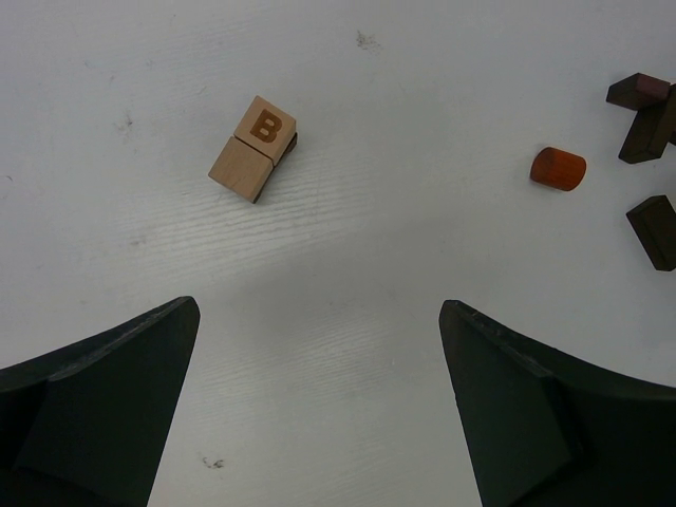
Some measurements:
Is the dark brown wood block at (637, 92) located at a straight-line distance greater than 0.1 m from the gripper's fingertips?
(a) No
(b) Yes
b
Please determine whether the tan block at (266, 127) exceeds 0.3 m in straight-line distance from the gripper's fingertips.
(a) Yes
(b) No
b
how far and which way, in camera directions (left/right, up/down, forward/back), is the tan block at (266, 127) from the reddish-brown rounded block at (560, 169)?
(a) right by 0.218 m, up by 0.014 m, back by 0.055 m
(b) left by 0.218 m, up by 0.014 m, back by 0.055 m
b
